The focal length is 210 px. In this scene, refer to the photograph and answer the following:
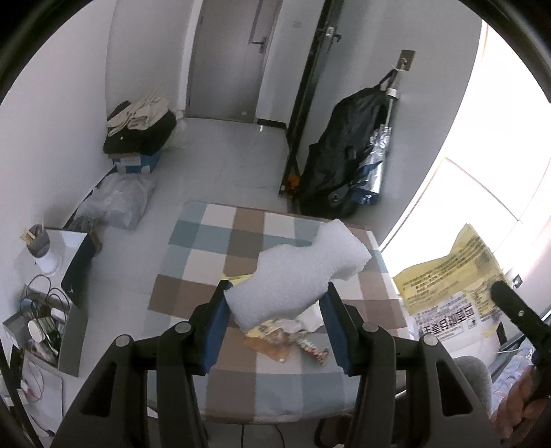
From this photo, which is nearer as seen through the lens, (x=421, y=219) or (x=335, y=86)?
(x=421, y=219)

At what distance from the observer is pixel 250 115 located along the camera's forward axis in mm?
2187

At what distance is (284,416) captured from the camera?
0.197 m

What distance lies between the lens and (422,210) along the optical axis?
0.425m

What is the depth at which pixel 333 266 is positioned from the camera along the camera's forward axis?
105mm

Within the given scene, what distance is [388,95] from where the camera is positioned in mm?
415

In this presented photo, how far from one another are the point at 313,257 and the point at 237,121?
2.494 m

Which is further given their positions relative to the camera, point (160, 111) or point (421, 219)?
point (160, 111)

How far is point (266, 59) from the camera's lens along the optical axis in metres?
1.686

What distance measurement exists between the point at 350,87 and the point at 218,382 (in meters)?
1.008

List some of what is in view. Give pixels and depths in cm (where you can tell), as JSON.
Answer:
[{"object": "checkered table", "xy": [213, 237], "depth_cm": 37.4}, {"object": "grey door", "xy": [237, 58], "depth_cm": 166.6}, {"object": "yellow scrap", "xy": [263, 329]}, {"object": "yellow printed bag", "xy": [451, 275], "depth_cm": 14.0}, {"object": "cluttered side stand", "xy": [44, 275]}, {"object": "plastic sack", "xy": [113, 203], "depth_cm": 74.8}]

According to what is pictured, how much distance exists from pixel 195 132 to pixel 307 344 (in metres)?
2.040

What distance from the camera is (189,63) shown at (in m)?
1.597

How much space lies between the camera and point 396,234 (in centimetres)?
48.4

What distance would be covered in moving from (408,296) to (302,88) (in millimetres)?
2183

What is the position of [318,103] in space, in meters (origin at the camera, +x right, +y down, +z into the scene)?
(0.256, -0.769, 1.056)

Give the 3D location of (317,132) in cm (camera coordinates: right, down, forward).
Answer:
(23.2, -56.4, 105.1)

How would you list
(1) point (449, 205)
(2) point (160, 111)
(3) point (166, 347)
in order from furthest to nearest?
(2) point (160, 111), (1) point (449, 205), (3) point (166, 347)
